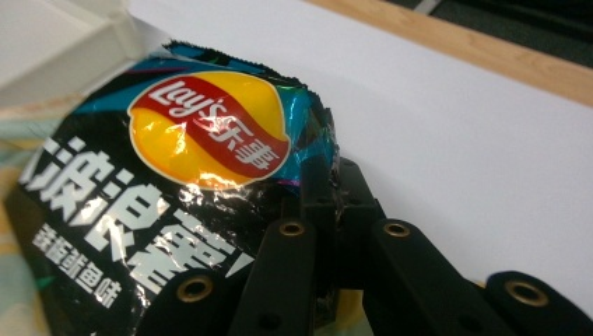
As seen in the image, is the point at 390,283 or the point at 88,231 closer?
the point at 390,283

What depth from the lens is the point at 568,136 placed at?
0.221 metres

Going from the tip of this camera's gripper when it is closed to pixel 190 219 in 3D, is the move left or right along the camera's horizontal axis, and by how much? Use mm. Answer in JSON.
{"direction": "left", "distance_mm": 42}

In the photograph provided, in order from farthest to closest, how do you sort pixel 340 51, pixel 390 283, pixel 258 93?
1. pixel 340 51
2. pixel 258 93
3. pixel 390 283

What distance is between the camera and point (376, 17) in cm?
33.6

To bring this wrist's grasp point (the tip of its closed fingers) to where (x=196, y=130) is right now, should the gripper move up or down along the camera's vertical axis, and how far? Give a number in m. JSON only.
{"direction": "up", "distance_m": 0.019}

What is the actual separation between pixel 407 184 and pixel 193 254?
151 mm

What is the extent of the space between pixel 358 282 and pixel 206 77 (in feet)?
0.286

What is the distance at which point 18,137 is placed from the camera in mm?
144

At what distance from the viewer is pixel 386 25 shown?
327 mm

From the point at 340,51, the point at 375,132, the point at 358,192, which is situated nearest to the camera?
the point at 358,192

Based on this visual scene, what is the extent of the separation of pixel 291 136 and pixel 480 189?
15.4cm

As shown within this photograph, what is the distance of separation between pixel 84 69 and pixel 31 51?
0.087 metres

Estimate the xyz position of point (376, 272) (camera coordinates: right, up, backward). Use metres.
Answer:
(0.019, -0.024, -0.070)

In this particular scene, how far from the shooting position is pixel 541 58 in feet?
0.983

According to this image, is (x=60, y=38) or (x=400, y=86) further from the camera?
(x=60, y=38)

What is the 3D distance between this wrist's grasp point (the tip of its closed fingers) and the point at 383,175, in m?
0.104

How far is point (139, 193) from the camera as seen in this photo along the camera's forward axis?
0.097 meters

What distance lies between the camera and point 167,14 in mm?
307

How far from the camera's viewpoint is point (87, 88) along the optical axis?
247mm

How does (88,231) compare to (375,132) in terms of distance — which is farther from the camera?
(375,132)

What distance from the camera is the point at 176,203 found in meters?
0.097

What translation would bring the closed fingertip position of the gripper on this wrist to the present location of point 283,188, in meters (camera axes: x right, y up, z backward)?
(-0.013, 0.000, 0.013)

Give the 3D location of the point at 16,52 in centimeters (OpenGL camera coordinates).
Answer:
(-25.1, 10.3, -27.1)

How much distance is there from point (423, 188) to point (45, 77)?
0.896 ft

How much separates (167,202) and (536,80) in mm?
337

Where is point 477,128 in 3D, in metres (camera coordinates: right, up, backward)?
(0.136, 0.030, -0.226)
